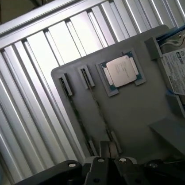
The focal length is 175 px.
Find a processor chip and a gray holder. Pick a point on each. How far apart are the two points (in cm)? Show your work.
Processor chip: pixel (121, 71), depth ~ 27.1 cm
Gray holder: pixel (139, 114), depth ~ 28.6 cm
Gap across the image ~ 7.7 cm
Depth gap = 28.6 - 27.1 = 1.5 cm
Straight-line distance = sqrt(gap across the image**2 + depth gap**2) = sqrt(7.7**2 + 1.5**2) = 7.8 cm
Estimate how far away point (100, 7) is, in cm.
29.1
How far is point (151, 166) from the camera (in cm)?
10.0
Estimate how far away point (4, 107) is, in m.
0.290
